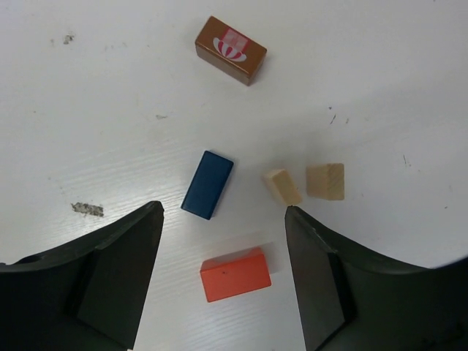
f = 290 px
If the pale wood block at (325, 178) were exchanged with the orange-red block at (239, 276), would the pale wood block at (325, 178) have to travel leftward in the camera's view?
yes
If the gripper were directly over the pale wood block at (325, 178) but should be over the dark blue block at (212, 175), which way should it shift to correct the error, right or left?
left
